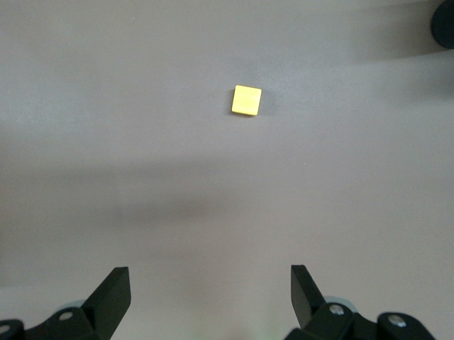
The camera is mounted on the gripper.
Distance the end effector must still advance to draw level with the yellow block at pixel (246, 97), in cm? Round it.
37 centimeters

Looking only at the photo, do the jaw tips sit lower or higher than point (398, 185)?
Lower

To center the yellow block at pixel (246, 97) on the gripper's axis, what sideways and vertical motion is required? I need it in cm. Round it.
Right: 5 centimeters / up: 16 centimeters

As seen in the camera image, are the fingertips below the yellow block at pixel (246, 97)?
Yes

